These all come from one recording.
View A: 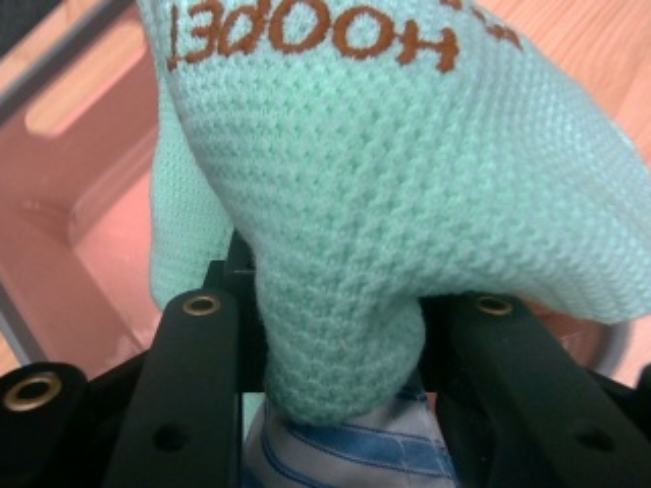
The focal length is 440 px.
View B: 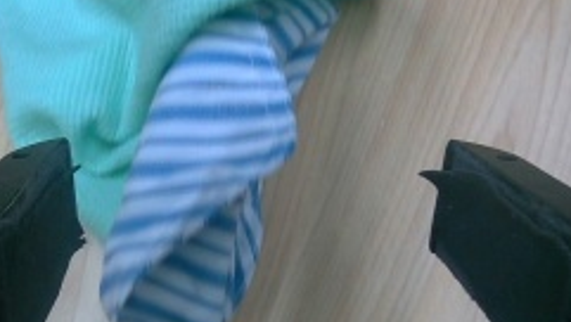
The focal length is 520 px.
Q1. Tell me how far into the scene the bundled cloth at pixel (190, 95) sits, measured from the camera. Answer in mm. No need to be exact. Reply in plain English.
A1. The estimated depth of the bundled cloth at pixel (190, 95) from the camera is 136 millimetres.

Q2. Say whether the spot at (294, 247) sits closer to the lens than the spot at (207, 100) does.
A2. nope

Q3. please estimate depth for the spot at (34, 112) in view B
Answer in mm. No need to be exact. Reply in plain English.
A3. Seen from the camera, the spot at (34, 112) in view B lies at a depth of 178 millimetres.

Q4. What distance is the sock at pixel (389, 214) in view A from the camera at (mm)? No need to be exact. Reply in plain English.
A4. The sock at pixel (389, 214) in view A is at a depth of 68 millimetres.

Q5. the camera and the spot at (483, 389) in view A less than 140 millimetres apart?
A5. yep

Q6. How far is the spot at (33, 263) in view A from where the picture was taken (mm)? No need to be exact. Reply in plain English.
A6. The estimated depth of the spot at (33, 263) in view A from the camera is 231 millimetres.

